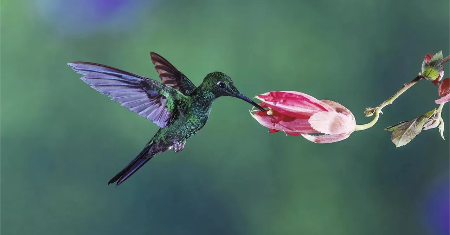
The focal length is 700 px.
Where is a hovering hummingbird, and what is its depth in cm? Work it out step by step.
Position in the image: (160, 103)
Opposite edges: (67, 64), (264, 111)
Size in pixels = sqrt((264 - 67)^2 + (111 - 64)^2) = 203 px
True size: about 13.1 cm
Depth = focal length * true size / size in pixels = 700 * 13.1 / 203 = 45.2 cm
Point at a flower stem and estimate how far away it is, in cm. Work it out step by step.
Position in the image: (386, 104)
Opposite edges: (354, 130), (449, 56)
Size in pixels = sqrt((449 - 354)^2 + (130 - 56)^2) = 120 px
True size: about 7.4 cm
Depth = focal length * true size / size in pixels = 700 * 7.4 / 120 = 43.2 cm
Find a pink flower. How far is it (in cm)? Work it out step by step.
Position in the image: (304, 116)
Opposite edges: (251, 111), (354, 127)
Size in pixels = sqrt((354 - 251)^2 + (127 - 111)^2) = 104 px
True size: about 6.5 cm
Depth = focal length * true size / size in pixels = 700 * 6.5 / 104 = 43.8 cm
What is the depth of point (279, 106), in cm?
43.3
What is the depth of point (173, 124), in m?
0.472
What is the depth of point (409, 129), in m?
0.445
